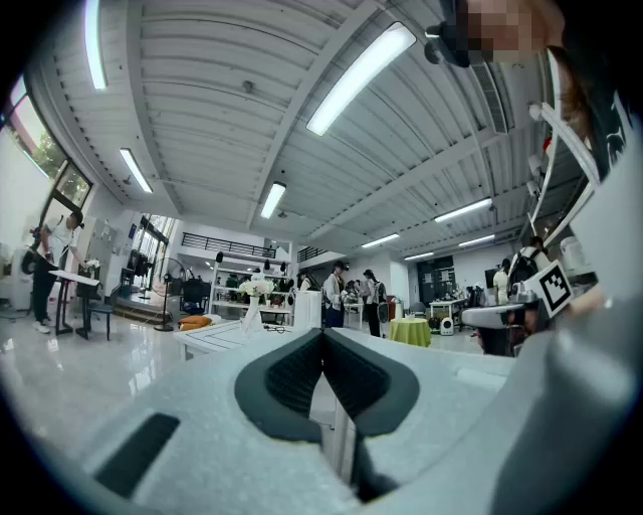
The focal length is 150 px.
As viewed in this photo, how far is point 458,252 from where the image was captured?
4291 mm

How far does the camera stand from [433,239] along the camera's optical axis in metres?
4.615

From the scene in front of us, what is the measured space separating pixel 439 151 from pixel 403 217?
6.569ft

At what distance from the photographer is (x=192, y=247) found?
4352 mm

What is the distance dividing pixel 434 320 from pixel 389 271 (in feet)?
6.319

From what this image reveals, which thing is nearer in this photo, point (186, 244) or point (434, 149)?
point (434, 149)

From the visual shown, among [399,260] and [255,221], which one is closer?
[255,221]

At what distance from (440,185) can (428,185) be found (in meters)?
0.248

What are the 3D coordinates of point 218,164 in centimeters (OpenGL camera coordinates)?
(-168.6, 149.3, -197.3)

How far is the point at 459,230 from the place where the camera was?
149.39 inches

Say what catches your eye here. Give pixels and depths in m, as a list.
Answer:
- kettle (306, 309): 0.704 m

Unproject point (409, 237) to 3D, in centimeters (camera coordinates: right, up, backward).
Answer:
(289.8, 58.9, -458.3)

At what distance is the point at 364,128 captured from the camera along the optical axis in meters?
1.501

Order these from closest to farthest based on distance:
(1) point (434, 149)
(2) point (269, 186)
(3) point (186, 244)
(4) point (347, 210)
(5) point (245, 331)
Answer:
(5) point (245, 331) < (1) point (434, 149) < (2) point (269, 186) < (4) point (347, 210) < (3) point (186, 244)

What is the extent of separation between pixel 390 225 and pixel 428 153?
2.381 m

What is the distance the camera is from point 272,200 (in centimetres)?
243.6

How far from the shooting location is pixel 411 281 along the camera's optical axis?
4.773m

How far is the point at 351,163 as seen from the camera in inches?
82.06
